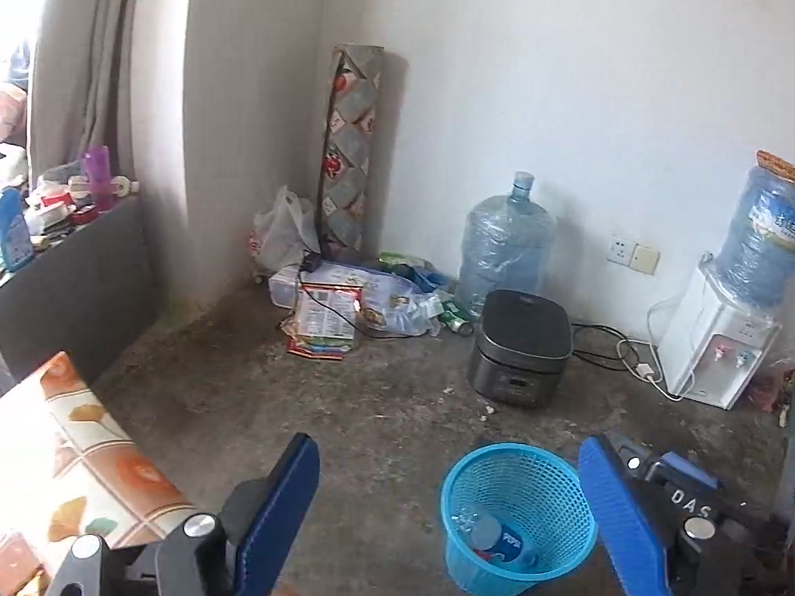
(1) Which side of the dark rice cooker, left or right in the camera view, faces away from the white dispenser?
Solution: Left.
(2) If the aim is to nudge the white dispenser so it ends up further from the dark rice cooker, should the gripper contact the white dispenser on its left or right side from the camera's perspective?
Solution: Left.
